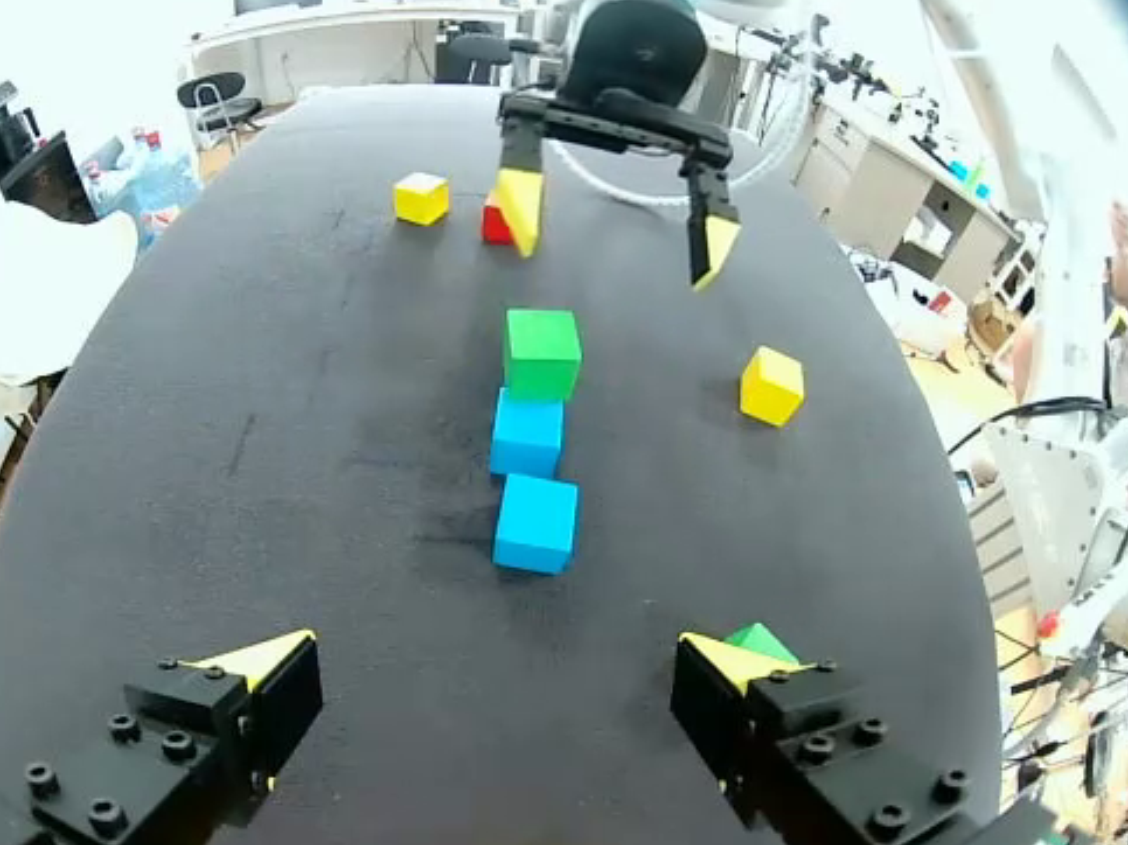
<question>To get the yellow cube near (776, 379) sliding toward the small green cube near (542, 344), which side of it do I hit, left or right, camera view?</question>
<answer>Right.</answer>
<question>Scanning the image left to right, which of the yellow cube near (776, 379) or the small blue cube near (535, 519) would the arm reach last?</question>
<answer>The yellow cube.</answer>
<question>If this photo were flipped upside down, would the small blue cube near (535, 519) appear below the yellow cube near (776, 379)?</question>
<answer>No.</answer>
